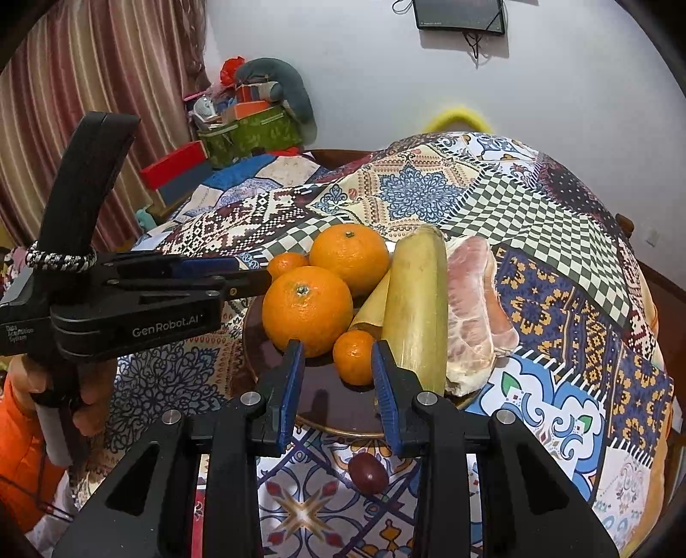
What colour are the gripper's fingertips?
Blue
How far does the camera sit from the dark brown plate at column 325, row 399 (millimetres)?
155 mm.
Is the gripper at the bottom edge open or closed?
The gripper is open.
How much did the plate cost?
Can't tell from the photo
